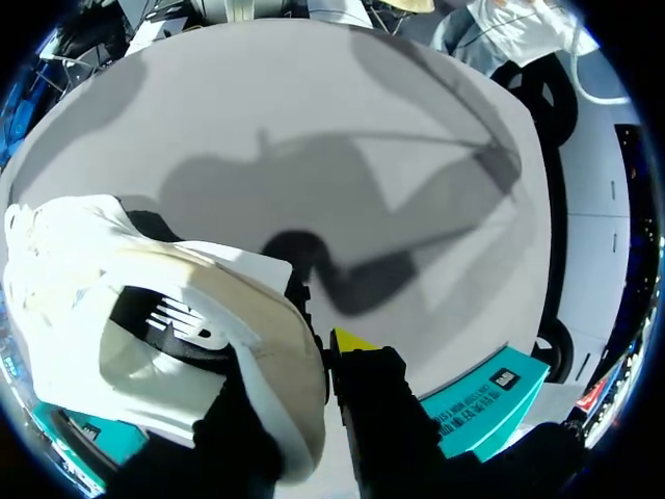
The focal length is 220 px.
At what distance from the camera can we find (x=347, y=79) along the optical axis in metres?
0.210

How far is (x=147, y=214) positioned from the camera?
0.172 meters

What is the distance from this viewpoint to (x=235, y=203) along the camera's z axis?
0.197 metres

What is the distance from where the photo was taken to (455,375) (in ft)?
0.983

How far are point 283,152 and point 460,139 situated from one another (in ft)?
0.862

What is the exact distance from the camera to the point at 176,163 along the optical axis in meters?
0.177

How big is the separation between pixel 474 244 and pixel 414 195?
0.135 metres

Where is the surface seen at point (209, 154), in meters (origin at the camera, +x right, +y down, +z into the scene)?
(-0.117, -0.096, 0.185)

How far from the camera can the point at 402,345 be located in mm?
258

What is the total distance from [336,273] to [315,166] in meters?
0.112

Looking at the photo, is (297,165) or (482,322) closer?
(297,165)

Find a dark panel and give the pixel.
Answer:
(171, 327)

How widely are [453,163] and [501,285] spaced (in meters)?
0.244

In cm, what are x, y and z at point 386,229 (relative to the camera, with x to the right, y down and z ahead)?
(6.7, -2.2, 23.7)

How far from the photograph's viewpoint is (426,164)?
0.244 metres

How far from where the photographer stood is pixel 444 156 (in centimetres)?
25.1

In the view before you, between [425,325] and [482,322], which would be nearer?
[425,325]

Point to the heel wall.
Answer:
(281, 343)

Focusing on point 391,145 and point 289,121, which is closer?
point 289,121
